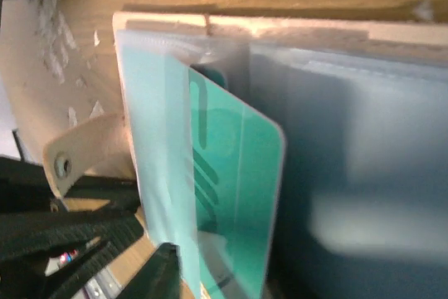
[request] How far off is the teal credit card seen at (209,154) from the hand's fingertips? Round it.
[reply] 0.03 metres.
